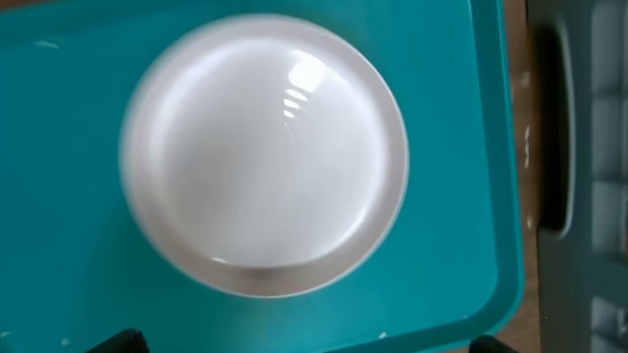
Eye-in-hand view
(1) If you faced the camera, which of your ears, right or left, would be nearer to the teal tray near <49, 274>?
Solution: right
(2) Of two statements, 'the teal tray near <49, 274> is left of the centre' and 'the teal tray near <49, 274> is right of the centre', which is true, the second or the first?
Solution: the first
